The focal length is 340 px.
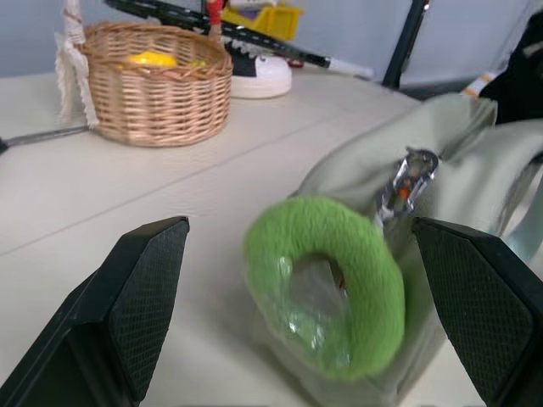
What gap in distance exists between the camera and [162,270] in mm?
79

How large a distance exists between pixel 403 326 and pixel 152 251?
9.7 centimetres

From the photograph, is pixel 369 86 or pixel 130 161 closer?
pixel 130 161

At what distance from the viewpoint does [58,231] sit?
0.941ft

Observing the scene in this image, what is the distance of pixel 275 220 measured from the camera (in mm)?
145

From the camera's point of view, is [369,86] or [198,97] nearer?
[198,97]

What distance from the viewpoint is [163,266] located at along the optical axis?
8.0 cm

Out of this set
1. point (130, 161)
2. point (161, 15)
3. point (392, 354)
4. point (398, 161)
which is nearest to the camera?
point (392, 354)

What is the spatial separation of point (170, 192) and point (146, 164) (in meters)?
0.064

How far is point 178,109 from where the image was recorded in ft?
1.301

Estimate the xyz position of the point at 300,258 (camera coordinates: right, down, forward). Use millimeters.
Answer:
(13, 22, 140)

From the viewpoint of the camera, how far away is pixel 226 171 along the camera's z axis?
1.318 ft

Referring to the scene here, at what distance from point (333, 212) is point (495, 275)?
7.1 centimetres

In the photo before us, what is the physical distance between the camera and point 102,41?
1.514 feet

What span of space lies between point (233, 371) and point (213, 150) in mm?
290

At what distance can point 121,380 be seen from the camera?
2.48 inches

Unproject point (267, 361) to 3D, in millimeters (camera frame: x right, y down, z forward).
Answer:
(-2, 103, 222)

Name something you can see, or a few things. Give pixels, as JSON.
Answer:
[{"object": "plush ring", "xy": [327, 271]}]
